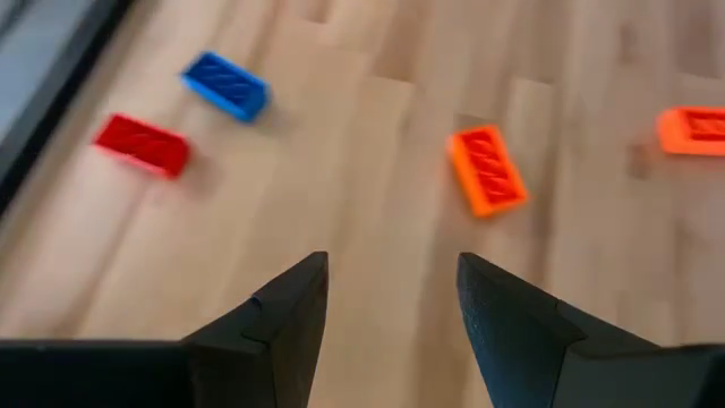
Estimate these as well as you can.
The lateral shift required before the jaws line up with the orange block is 8.0 cm to the right.
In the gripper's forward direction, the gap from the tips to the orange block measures 16.8 cm.
